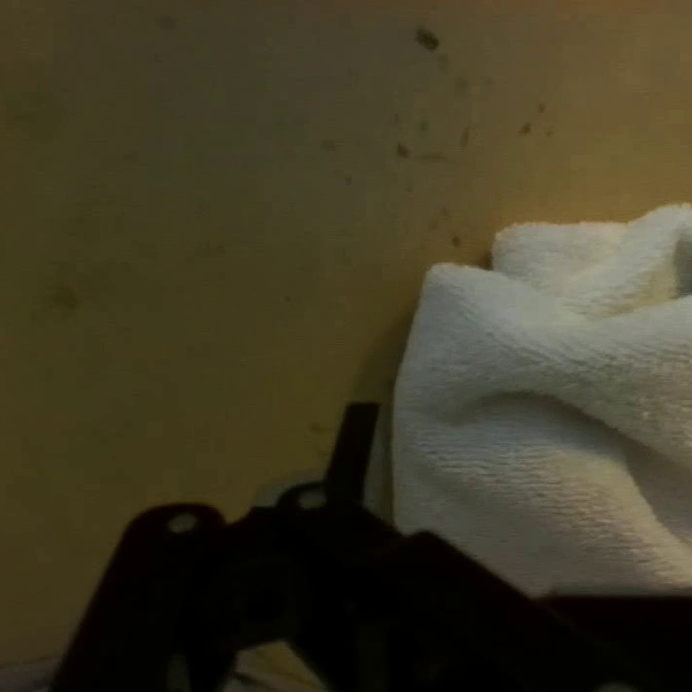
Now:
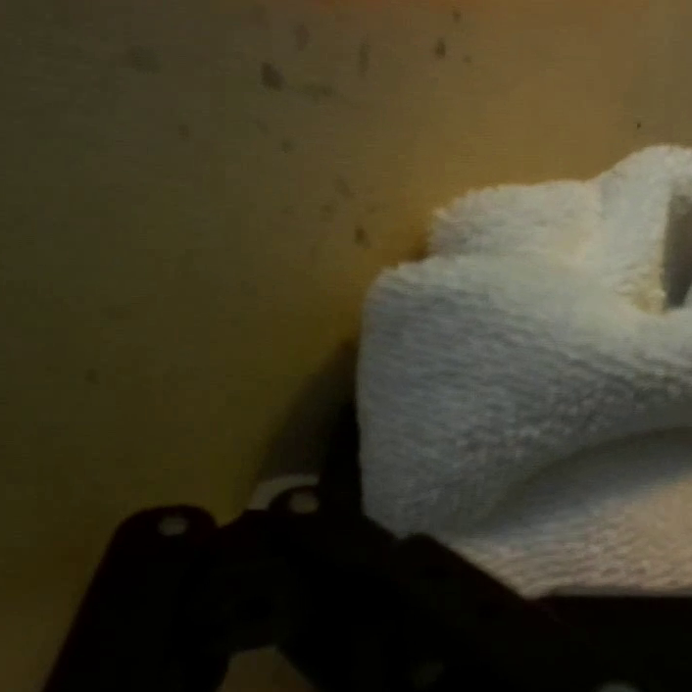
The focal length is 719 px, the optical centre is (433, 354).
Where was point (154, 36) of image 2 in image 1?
[337, 135]
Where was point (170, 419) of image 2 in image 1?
[323, 330]
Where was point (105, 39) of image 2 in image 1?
[312, 138]
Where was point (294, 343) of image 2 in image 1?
[403, 301]
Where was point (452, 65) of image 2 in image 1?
[536, 137]
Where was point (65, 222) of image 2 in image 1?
[282, 224]
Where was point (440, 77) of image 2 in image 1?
[526, 146]
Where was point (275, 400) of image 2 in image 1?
[387, 332]
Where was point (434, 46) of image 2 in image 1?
[522, 127]
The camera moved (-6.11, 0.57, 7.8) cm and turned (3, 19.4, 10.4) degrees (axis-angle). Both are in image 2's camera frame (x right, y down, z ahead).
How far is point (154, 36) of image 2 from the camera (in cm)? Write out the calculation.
In image 1: (337, 135)
Lens distortion: small
Without the rotation = (337, 135) rotated by (-3, -19.4, -10.4) degrees = (31, 199)
Disparity in y = 199 - 36 = 163 px
Pixels from centre = 199 - 354 = -155 px
Depth = (focal length * move down - pixels from centre * move ahead) / disparity = (719 * 0.57 - (-155) * 7.8) / 163 = (409.83 - (-1209)) / 163 = 1618.83 / 163 = 9.9 cm
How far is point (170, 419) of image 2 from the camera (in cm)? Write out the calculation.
In image 1: (323, 330)
Lens distortion: small
Without the rotation = (323, 330) rotated by (-3, -19.4, -10.4) degrees = (51, 414)
Disparity in x = 51 - 170 = -119 px
Pixels from centre = 51 - 433 = -382 px
Depth = (focal length * move right - pixels from centre * move ahead) / disparity = (719 * (-6.11) - (-382) * 7.8) / (-119) = (-4393.09 - (-2979.6)) / (-119) = -1413.49 / (-119) = 11.9 cm
